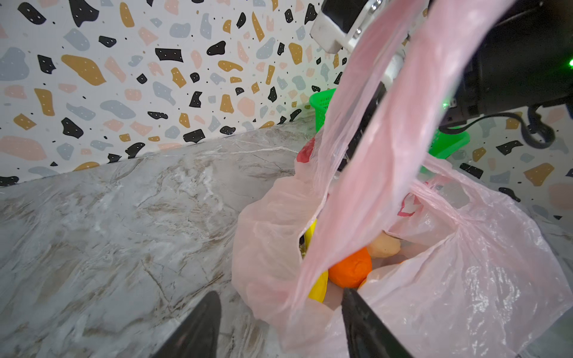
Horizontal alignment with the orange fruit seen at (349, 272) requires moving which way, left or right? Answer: Right
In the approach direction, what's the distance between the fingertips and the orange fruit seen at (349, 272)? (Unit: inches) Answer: Roughly 5.8 in
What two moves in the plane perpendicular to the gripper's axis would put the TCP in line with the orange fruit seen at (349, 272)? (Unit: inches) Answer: Right: 3.9 in, down: 5.8 in
